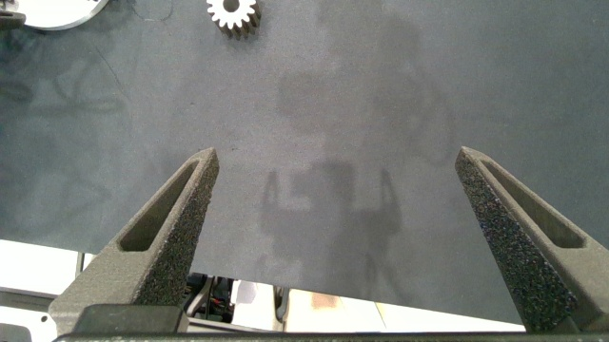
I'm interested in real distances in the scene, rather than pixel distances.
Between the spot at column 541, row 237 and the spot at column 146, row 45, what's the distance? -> 33.6 cm.
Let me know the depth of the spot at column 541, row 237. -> 7.8 cm.
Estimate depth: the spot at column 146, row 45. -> 29.5 cm.
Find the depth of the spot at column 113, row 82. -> 29.7 cm.
